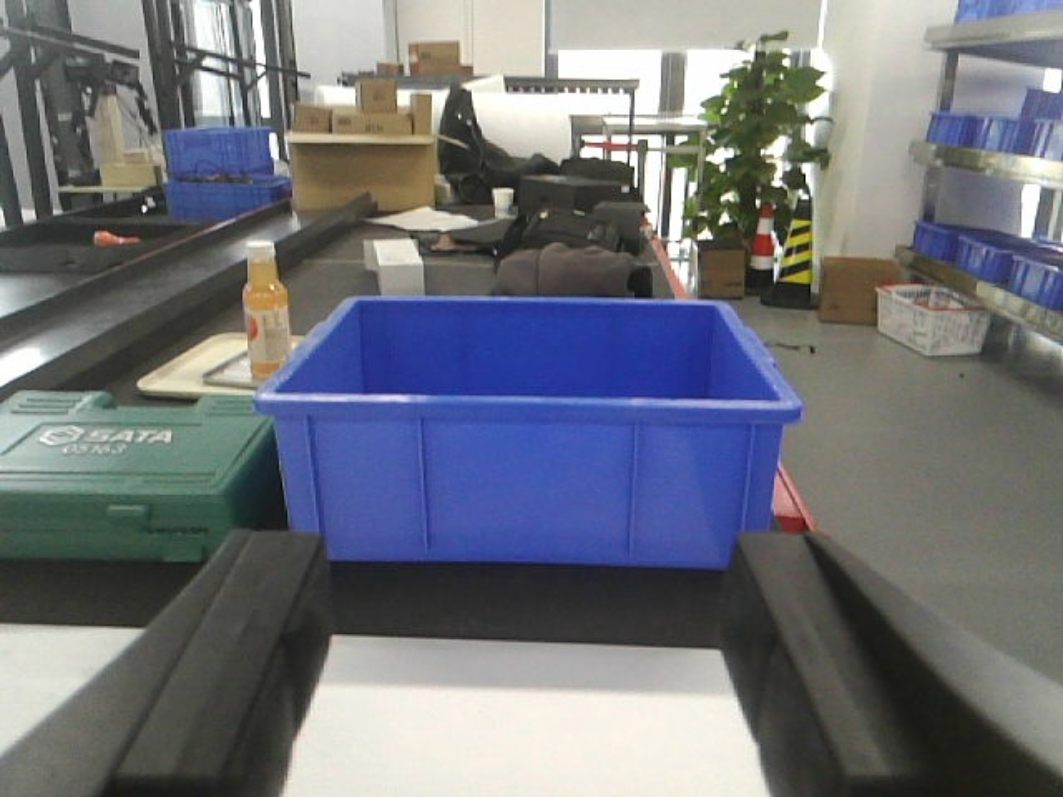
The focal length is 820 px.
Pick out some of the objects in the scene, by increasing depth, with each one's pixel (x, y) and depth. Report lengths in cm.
1. blue storage crate: [434, 429]; 72.6 cm
2. green tool case: [85, 475]; 79.6 cm
3. beige tray: [181, 377]; 123.2 cm
4. white box: [397, 264]; 167.0 cm
5. cardboard box: [346, 120]; 266.8 cm
6. cardboard box: [374, 95]; 267.1 cm
7. cardboard box: [421, 105]; 268.1 cm

